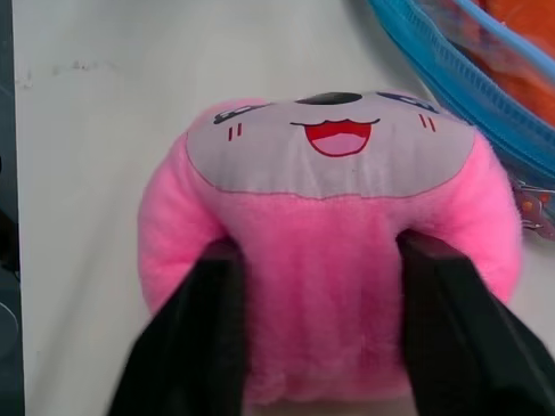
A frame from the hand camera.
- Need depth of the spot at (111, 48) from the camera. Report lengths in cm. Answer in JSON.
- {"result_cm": 20.7}
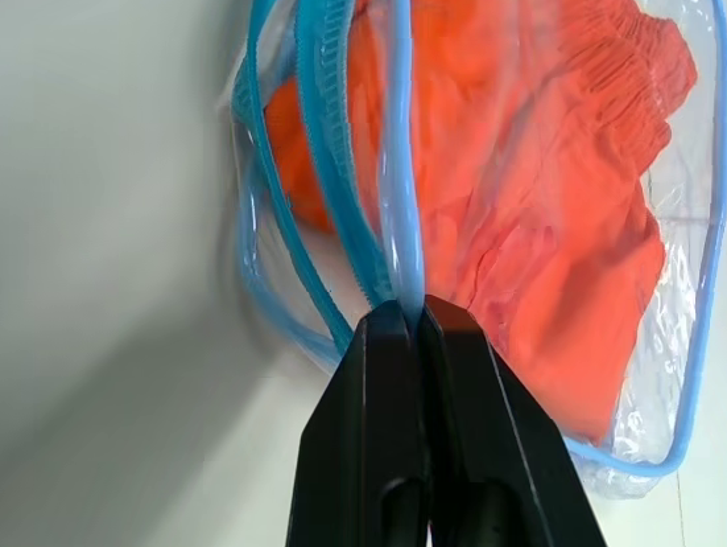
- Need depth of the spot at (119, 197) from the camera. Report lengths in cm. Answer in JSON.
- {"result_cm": 11.6}
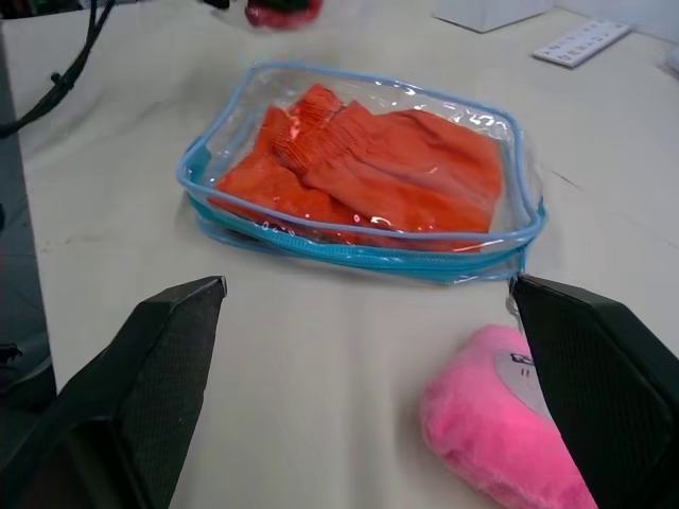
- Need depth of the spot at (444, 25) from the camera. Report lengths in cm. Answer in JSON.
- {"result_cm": 63.3}
